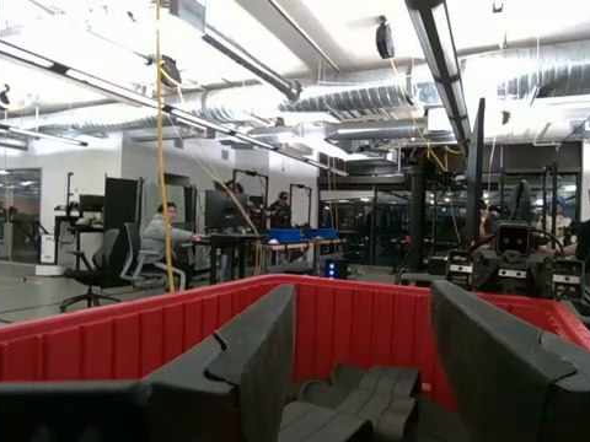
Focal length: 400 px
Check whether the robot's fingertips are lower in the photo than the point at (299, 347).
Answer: No.
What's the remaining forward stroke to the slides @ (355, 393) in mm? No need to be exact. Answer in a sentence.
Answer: It's 271 mm.
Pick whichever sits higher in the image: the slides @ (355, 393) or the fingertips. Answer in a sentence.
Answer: The fingertips are higher in the image.
